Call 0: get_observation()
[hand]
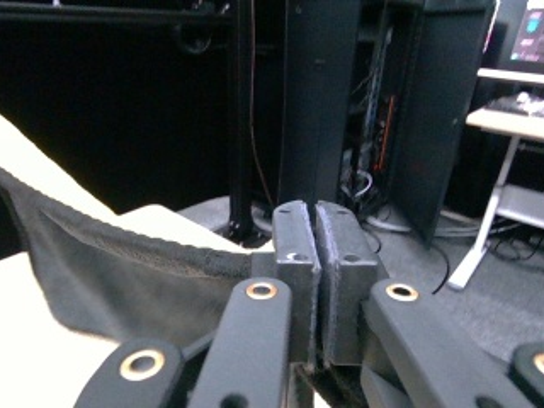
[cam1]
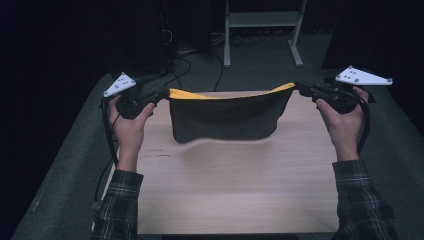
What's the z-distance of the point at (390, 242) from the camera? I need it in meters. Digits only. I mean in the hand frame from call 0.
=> 2.01
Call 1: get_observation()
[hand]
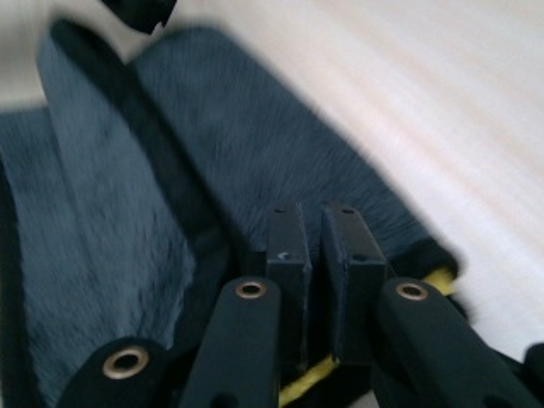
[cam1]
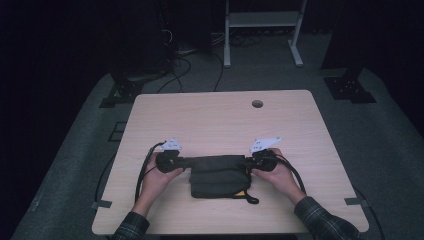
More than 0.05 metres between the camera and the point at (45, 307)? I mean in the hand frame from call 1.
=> yes
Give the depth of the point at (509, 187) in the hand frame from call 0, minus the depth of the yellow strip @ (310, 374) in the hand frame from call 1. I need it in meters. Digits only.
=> 1.64
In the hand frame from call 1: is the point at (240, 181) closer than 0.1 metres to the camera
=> no
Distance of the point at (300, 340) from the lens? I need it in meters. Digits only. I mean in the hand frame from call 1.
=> 0.08
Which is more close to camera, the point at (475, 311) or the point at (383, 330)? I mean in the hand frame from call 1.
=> point at (383, 330)
